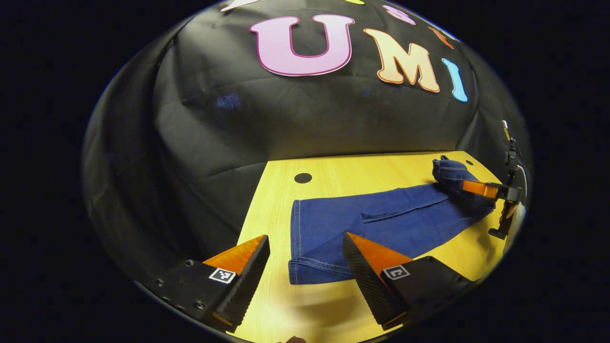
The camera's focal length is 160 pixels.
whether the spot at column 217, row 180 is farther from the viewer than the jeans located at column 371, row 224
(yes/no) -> Yes
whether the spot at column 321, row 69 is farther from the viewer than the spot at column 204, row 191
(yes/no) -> No
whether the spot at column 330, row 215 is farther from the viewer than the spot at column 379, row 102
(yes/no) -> No
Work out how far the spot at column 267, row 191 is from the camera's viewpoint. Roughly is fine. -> About 43 centimeters
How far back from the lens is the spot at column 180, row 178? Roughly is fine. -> About 50 centimeters
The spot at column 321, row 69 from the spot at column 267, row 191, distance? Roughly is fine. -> About 44 centimeters
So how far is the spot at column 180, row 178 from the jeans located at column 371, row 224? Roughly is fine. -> About 72 centimeters
